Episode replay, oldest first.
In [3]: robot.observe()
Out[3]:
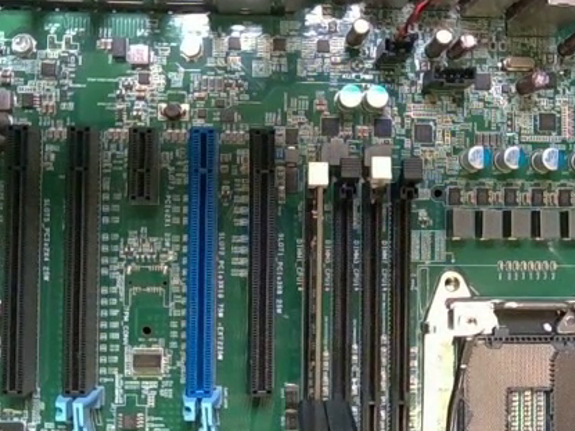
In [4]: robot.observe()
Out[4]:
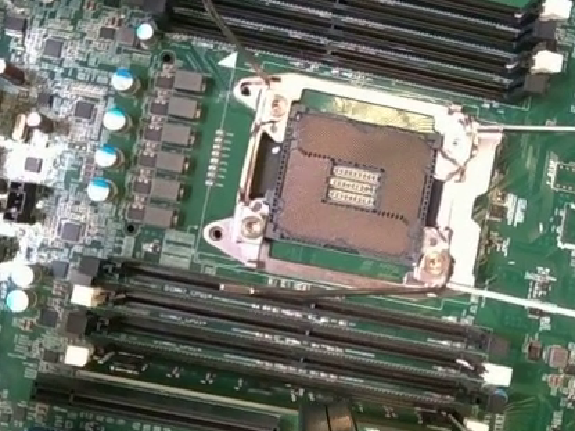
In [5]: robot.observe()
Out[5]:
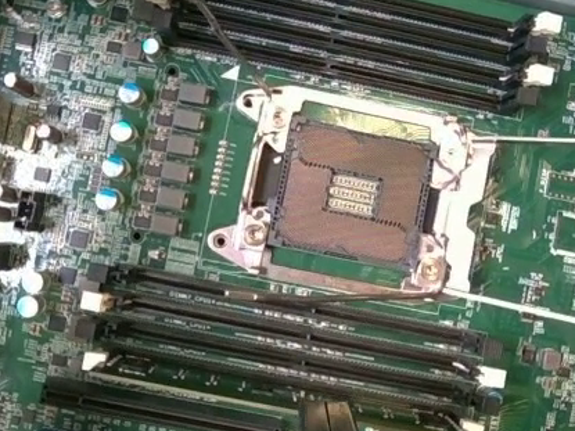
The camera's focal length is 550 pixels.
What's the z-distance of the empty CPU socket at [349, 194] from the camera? 8.6 inches.
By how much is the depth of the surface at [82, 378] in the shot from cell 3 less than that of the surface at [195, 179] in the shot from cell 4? 1.1 inches.
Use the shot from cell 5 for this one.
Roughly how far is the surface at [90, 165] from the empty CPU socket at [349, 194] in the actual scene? 4.1 inches.
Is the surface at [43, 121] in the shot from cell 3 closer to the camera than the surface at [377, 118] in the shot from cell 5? Yes.
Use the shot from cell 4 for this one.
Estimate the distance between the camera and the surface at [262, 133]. 8.3 inches.
